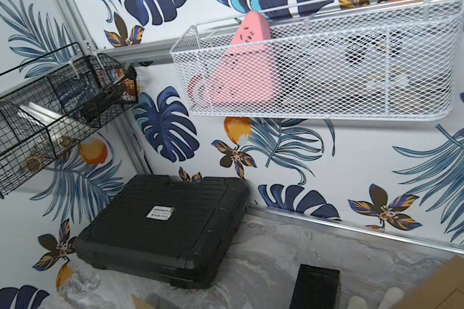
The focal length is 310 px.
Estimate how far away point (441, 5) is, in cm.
37.3
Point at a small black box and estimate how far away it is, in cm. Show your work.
Position in the image: (314, 299)
Opposite edges: (291, 298), (337, 306)
Span in pixels = √((337 - 291)² + (306 - 298)²) = 47 px
Real span ≈ 7.2 cm
Distance from the camera = focal length · real span / span in pixels = 310 · 7.2 / 47 = 47.5 cm
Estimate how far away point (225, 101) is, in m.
0.491
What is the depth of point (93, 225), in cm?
77.3
